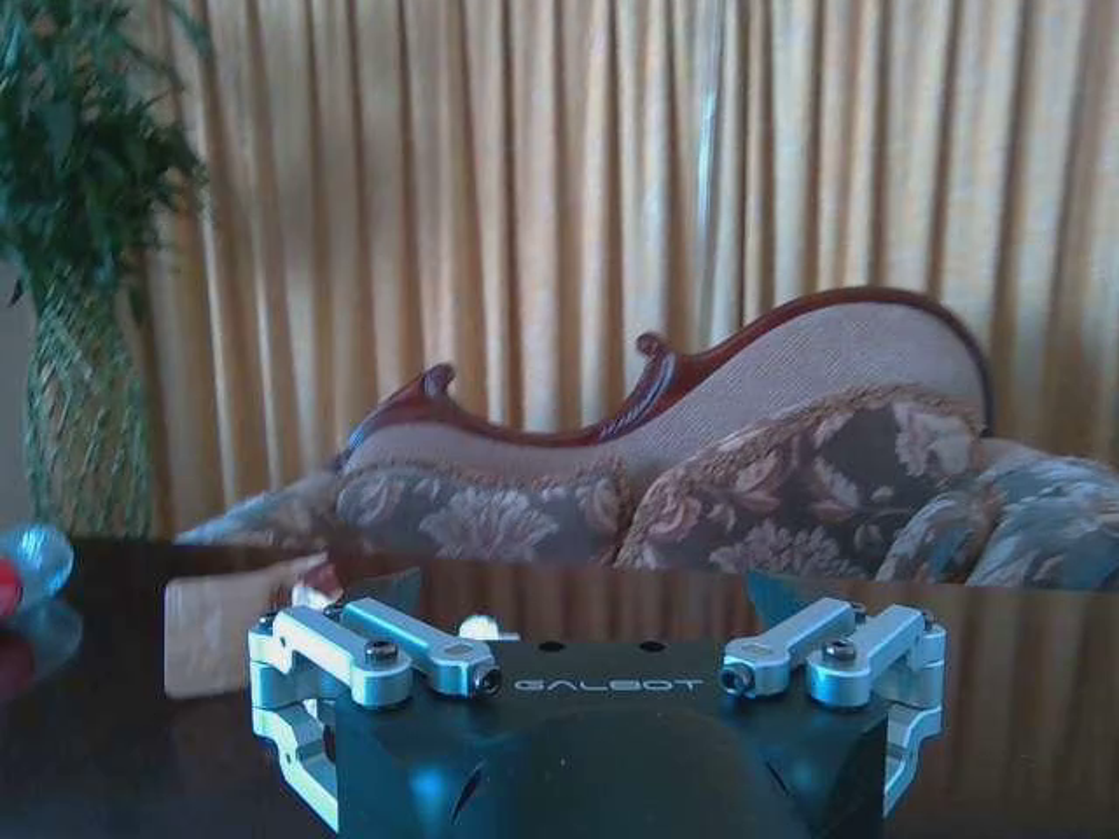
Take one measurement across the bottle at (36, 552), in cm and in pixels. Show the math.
Physical size ≈ 6.3 cm
Opposite edges: (36, 525), (36, 603)
Size in the image = 603 - 525 = 78 px
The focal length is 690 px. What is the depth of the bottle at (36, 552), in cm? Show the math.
Distance = focal length * physical size / size in the image = 690 * 6.3 / 78 = 55.7 cm
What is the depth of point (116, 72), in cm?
184.9
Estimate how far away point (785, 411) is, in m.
1.501
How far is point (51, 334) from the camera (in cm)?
183.6
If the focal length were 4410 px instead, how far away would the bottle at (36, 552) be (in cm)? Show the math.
Distance = focal length * physical size / size in the image = 4410 * 6.3 / 78 = 356.2 cm
